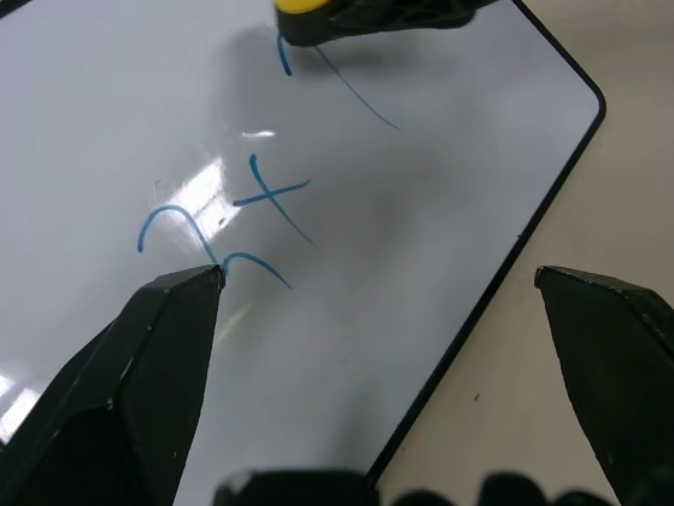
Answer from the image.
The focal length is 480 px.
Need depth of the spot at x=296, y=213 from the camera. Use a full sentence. Along the camera's viewing axis, the spot at x=296, y=213 is 17 cm out.
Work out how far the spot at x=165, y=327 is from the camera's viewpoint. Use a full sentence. Seen from the camera, the spot at x=165, y=327 lies at a depth of 7 cm.
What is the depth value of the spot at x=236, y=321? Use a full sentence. Relative to the camera, the spot at x=236, y=321 sits at a depth of 16 cm.
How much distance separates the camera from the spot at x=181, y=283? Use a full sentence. The distance from the camera to the spot at x=181, y=283 is 8 cm.
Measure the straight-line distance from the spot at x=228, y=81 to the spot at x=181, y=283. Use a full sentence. A string stretched from the spot at x=228, y=81 to the spot at x=181, y=283 would measure 11 cm.
